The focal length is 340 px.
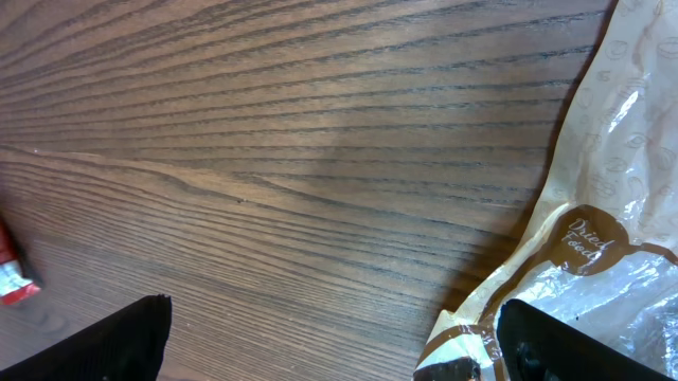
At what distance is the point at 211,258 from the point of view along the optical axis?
0.691 feet

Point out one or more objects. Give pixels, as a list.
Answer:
- clear bag (608,243)

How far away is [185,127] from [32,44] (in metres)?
0.124

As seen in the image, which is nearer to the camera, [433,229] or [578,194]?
[578,194]

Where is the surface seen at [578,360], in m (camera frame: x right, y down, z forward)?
(0.046, 0.033, 0.065)

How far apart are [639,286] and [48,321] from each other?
442mm

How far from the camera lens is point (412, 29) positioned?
12.8 cm

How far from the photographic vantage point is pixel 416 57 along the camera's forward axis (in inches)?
5.15

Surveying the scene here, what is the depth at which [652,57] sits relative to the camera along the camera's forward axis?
94 mm

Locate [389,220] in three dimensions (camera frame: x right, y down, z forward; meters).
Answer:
(0.024, 0.014, 0.156)

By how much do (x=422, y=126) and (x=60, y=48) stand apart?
0.217 m

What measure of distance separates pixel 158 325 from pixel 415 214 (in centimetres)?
10.5

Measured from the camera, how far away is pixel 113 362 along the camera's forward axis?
73 millimetres

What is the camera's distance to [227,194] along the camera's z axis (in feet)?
0.620

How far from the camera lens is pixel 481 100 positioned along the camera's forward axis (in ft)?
0.417

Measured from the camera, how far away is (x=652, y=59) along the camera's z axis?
0.094m

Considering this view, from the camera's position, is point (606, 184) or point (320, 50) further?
point (320, 50)

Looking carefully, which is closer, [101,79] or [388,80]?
[388,80]
